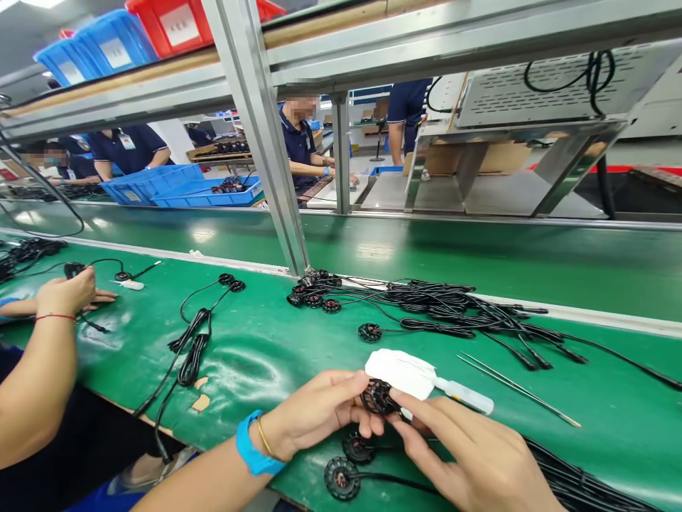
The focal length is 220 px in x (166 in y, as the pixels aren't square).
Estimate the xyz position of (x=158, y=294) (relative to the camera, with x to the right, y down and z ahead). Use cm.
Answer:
(-47.5, 13.4, 51.1)

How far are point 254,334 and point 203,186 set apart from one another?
139.2 cm

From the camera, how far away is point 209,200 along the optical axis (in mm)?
1011

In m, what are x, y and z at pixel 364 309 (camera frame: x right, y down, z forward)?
(0.044, 0.143, 0.467)

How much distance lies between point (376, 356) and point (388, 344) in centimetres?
4.6

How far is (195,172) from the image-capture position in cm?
127.8

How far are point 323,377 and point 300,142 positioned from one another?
142.8 cm

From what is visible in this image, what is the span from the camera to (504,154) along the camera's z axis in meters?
1.16

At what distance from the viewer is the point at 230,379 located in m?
0.34

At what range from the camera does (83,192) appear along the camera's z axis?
1.42m

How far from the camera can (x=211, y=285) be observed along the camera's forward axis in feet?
1.74

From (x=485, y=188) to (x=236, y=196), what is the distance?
110.7 cm

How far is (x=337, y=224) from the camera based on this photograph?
82.3 centimetres

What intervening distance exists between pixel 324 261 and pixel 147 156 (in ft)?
5.51

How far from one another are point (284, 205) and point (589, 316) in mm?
592

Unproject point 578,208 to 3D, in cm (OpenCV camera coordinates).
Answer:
(73.1, -19.9, 83.0)

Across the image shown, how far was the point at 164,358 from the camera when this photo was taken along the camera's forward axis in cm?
36.7

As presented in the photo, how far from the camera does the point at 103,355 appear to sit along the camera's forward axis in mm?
369
